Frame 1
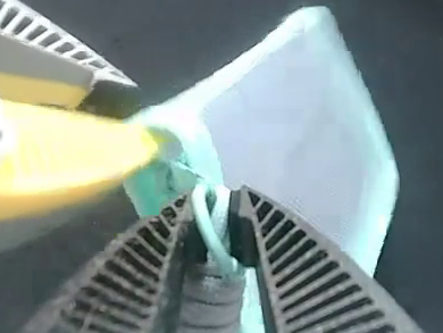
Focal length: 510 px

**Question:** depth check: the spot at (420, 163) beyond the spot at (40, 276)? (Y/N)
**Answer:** Y

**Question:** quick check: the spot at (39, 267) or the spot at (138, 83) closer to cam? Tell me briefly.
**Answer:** the spot at (39, 267)

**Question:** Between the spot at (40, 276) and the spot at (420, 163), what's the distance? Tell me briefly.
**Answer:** Estimated: 25.3 cm.

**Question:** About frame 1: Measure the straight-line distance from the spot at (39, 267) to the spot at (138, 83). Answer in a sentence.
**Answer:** The distance is about 13.2 cm.

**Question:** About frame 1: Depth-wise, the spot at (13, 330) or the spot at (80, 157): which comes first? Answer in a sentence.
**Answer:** The spot at (80, 157) is closer to the camera.

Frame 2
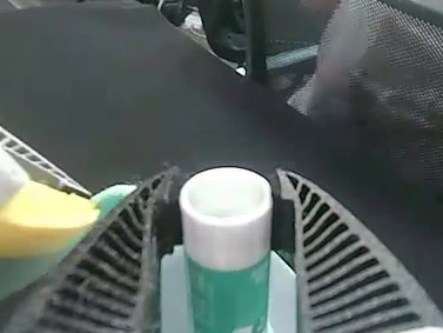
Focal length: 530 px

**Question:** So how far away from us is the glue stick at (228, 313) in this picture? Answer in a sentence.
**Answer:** Its depth is about 13.3 cm.

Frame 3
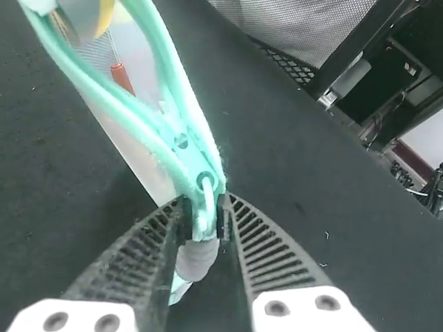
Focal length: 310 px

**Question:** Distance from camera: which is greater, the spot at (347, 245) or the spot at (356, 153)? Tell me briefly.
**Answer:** the spot at (356, 153)

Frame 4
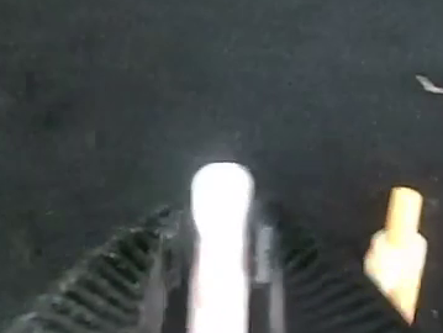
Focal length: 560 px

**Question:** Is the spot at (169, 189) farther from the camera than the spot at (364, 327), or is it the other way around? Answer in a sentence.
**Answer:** The spot at (169, 189) is deeper.

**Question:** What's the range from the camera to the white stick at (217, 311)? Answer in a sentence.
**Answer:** It's about 12.8 cm away.

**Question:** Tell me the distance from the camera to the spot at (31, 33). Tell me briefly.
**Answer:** Roughly 11.8 cm from the viewpoint.

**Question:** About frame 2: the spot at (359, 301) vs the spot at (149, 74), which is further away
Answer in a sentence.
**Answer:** That's the spot at (149, 74).

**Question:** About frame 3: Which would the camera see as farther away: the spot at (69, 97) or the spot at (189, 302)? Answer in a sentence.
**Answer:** It's the spot at (69, 97).

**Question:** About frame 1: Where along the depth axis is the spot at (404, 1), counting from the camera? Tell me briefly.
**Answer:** Looks like 44.8 cm.

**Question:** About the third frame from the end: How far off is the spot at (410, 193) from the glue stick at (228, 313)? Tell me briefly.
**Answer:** 40.7 cm

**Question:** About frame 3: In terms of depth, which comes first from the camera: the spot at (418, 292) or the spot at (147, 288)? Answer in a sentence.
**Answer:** That's the spot at (147, 288).

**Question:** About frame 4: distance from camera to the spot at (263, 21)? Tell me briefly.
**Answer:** Close to 11.9 cm.

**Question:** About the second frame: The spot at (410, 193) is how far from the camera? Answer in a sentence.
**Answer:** It's roughly 50.0 cm from the lens.

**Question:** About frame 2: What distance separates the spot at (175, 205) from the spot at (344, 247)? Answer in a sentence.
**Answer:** That's roughly 4.2 cm.

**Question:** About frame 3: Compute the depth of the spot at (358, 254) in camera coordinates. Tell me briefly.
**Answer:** About 36.4 cm.

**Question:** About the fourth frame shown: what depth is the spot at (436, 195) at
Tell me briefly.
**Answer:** Estimated at 13.0 cm.

